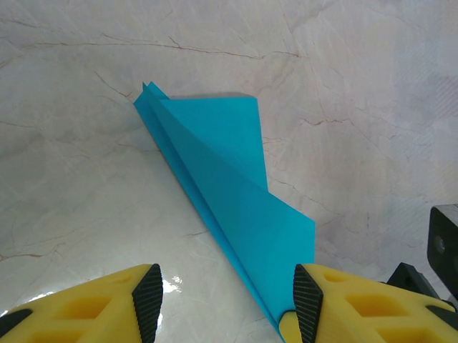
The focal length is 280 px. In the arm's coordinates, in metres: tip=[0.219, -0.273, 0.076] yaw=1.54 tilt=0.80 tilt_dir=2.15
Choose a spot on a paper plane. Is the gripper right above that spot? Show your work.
Paper plane: pixel (229, 186)
Where the gripper would land: (148, 241)
Offset right in the image ≈ 0.045 m
Offset up in the image ≈ 0.026 m
Image right, in the arm's axes = (cos(yaw), sin(yaw)) = (cos(1.54), sin(1.54)) = (0.031, 1.000)
Image up, in the arm's axes = (-sin(yaw), cos(yaw)) = (-1.000, 0.031)
Move = offset right * image right + offset up * image up = 0.045 * (0.031, 1.000) + 0.026 * (-1.000, 0.031) = (-0.025, 0.046) m
New position = tip + move = (0.219, -0.273) + (-0.025, 0.046) = (0.194, -0.227) m
Distance to move = sqrt((-0.025)^2 + 0.046^2) = 0.052 m
Lined up (within 0.02 m)? 0.052 >= 0.02, so no
